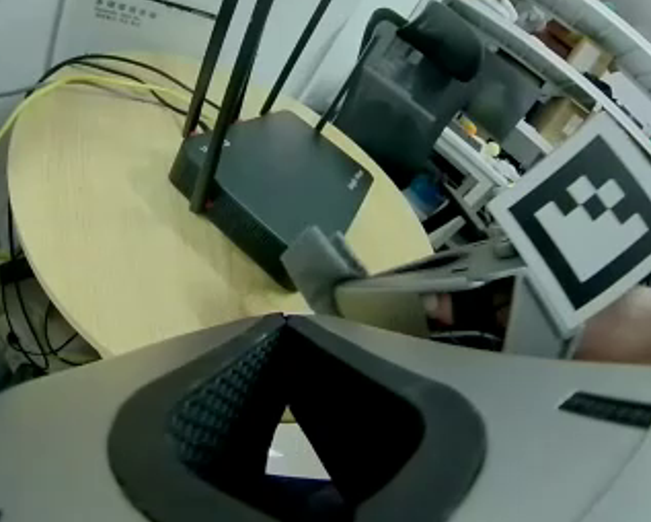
Check whether pixel <456, 103> lies at a greater depth than pixel <434, 358>. (Y/N) -> Y
Pixel <573, 64> — depth? -> Somewhere near 1491 millimetres.
What's the distance from my viewpoint to pixel <481, 13>? -> That's 1392 millimetres.
When you look at this picture and think about how far things are from the camera, which would you say is nearer, pixel <364, 93> or pixel <356, 272>? -> Closer: pixel <356, 272>
From the camera, how far is pixel <557, 29>? -> Roughly 1641 millimetres from the viewpoint.
Please estimate how far pixel <573, 64> lies from pixel <481, 13>. -> Close to 746 millimetres.
